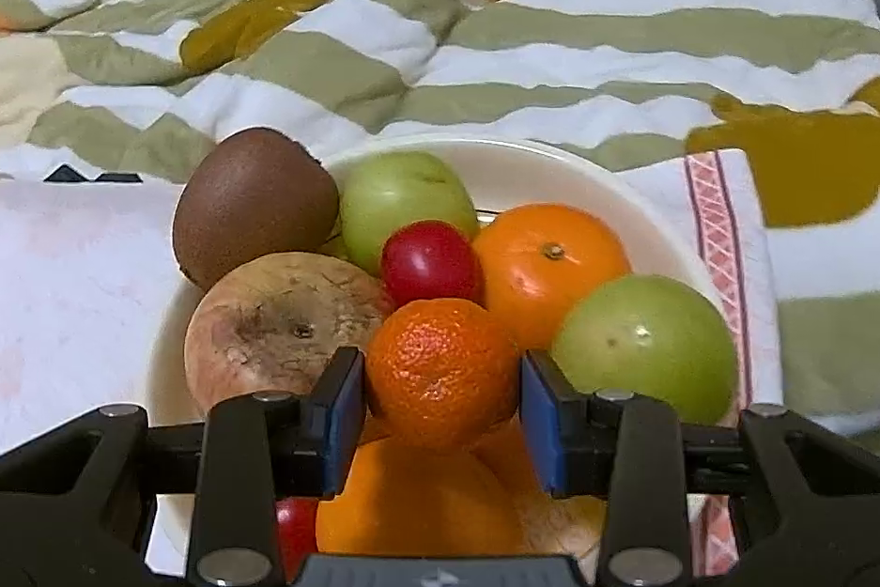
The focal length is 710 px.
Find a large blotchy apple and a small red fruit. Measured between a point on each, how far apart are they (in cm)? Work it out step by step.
Large blotchy apple: pixel (287, 335), depth ≈ 19.5 cm
Small red fruit: pixel (428, 265), depth ≈ 21.5 cm
Difference across the image ≈ 4.4 cm
Depth difference = 21.5 − 19.5 = 2.0 cm
Straight-line distance = √(difference across the image² + depth difference²) = √(4.4² + 2.0²) = 4.8 cm
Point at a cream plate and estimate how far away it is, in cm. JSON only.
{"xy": [522, 157], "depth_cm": 27.9}
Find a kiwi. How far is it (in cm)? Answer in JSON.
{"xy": [254, 204], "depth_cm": 23.7}
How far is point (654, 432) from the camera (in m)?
0.086
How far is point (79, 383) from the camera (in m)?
0.265
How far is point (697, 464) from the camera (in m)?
0.092
